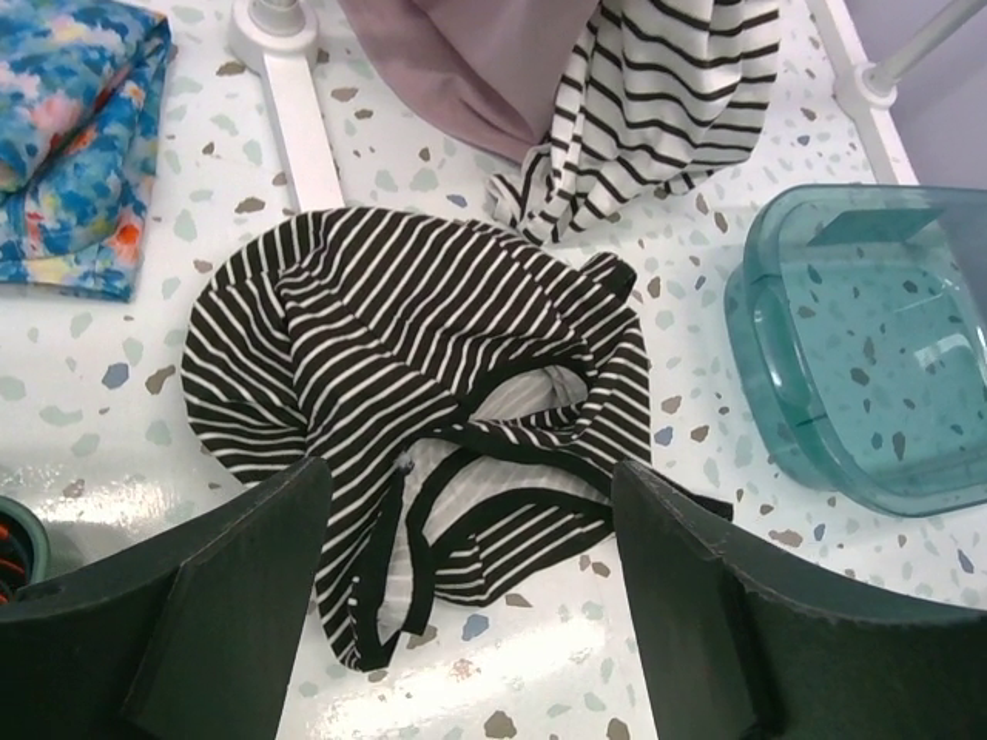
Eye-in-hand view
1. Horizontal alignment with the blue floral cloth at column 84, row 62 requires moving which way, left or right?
Left, no doubt.
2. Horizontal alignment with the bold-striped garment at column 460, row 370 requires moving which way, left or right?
Left, no doubt.
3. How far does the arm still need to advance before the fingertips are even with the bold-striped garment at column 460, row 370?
The bold-striped garment at column 460, row 370: 14.0 cm.
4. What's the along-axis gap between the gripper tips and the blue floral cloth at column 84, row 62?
About 27.1 cm along the axis.
